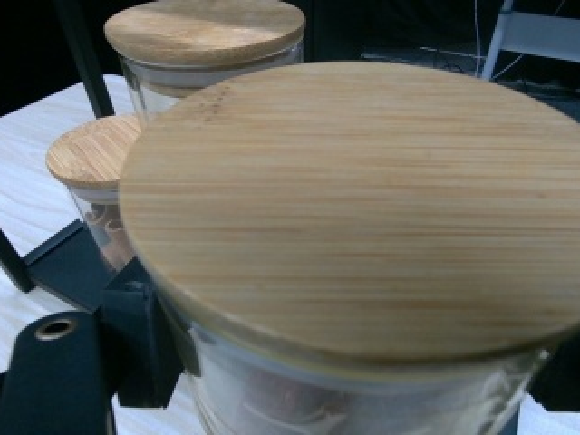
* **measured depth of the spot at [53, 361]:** 2.6 in
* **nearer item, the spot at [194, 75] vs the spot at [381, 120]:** The spot at [381, 120]
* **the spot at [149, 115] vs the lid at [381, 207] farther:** The spot at [149, 115]
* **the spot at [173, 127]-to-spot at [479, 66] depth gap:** 68.4 in
